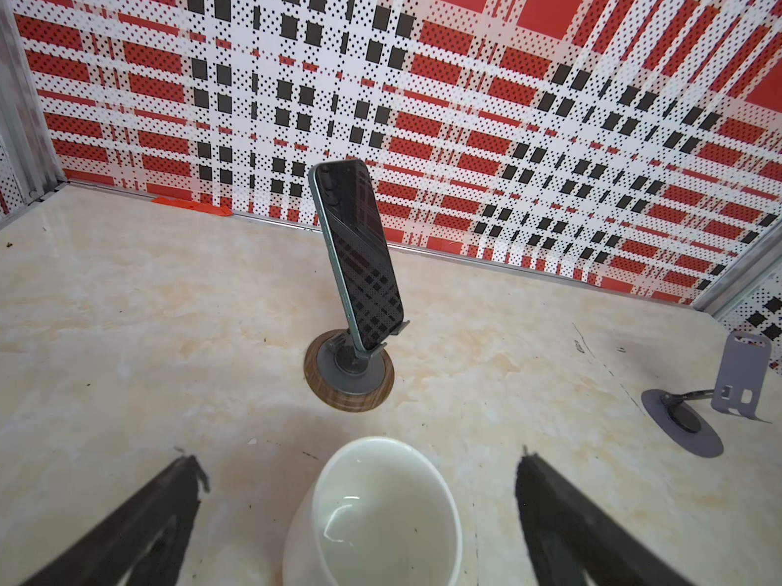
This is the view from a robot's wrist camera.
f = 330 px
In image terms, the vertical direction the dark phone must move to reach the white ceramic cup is down.
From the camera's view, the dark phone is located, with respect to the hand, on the left.
